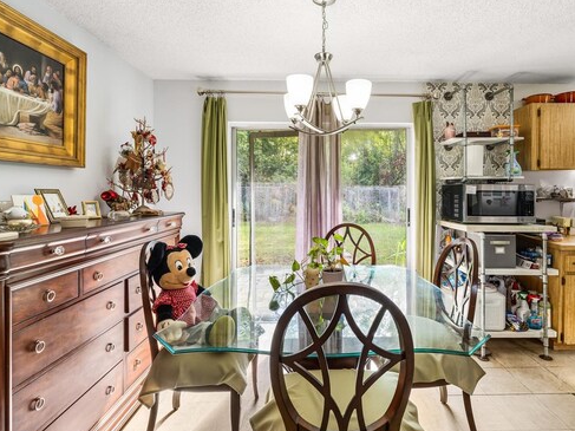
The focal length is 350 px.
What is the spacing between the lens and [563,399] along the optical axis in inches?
83.8

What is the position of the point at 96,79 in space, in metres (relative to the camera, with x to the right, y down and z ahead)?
(-1.39, -1.00, 2.73)

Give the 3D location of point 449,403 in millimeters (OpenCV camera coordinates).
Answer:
(1034, 1195, 2179)

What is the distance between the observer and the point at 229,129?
11.9 ft

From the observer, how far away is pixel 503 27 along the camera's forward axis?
2208 mm

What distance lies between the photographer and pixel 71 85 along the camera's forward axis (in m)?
2.43

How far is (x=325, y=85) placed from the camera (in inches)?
133

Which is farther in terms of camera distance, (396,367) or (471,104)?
(471,104)

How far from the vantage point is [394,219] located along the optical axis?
3.59m

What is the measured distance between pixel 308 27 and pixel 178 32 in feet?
2.98

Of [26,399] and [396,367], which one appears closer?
[26,399]

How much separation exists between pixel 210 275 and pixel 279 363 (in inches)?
99.2

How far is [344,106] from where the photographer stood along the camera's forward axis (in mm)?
2022

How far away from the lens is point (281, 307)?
1866 mm

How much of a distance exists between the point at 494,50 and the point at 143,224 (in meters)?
2.85

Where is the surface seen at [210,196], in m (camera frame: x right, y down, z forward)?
(-0.73, -0.19, 3.53)

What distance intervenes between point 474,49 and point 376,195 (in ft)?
5.13

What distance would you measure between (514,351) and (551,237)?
1.01 m

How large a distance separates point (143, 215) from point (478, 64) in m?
2.97

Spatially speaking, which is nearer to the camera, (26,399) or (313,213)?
(26,399)

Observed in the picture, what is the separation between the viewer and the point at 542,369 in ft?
8.25

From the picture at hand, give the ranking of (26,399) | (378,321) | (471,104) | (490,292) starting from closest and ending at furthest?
(378,321), (26,399), (490,292), (471,104)

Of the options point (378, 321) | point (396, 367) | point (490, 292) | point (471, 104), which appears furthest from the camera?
point (471, 104)
